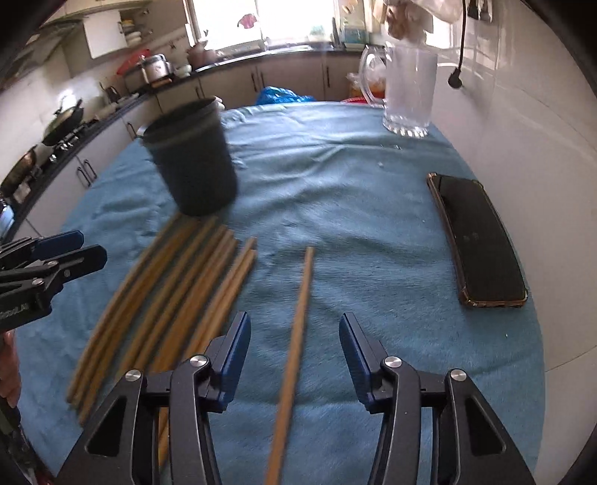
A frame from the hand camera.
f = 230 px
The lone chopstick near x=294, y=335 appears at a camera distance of 14 centimetres.
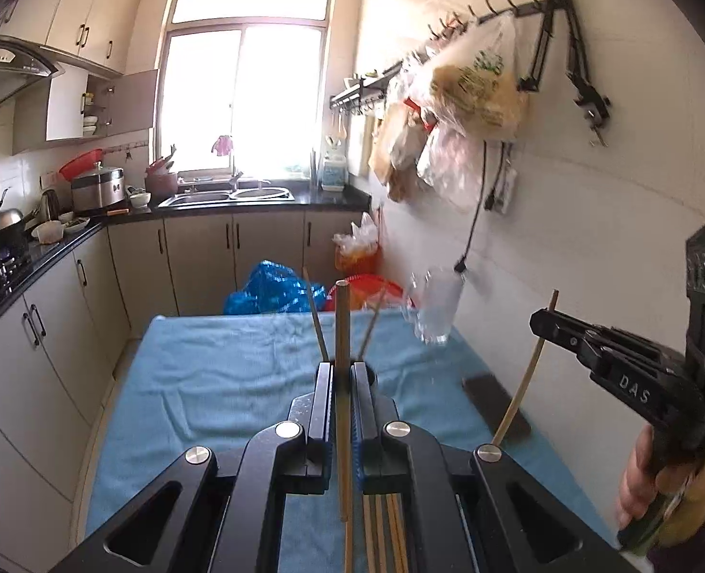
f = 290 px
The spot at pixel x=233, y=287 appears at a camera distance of 151 centimetres.
